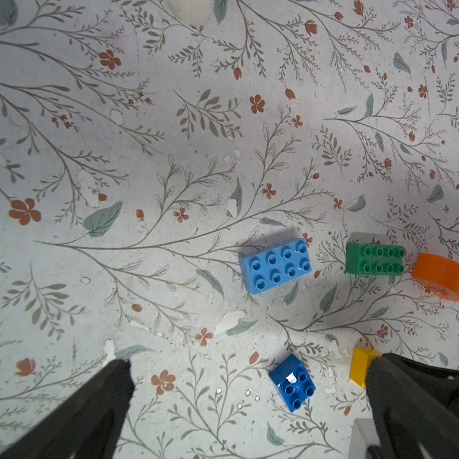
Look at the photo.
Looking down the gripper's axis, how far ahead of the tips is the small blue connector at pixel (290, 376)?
3.6 inches

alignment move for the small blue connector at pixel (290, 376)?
right 1.3 inches, down 5.4 inches

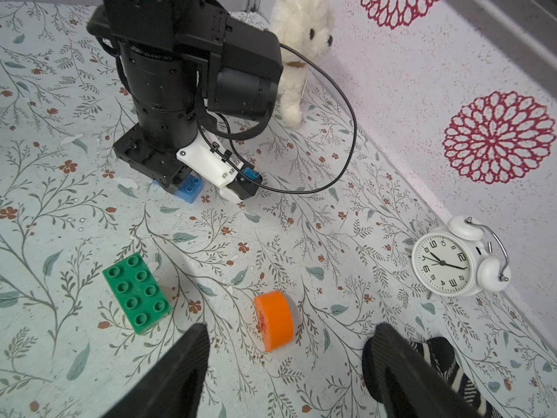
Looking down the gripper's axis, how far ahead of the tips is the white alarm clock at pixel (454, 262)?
9.7 inches

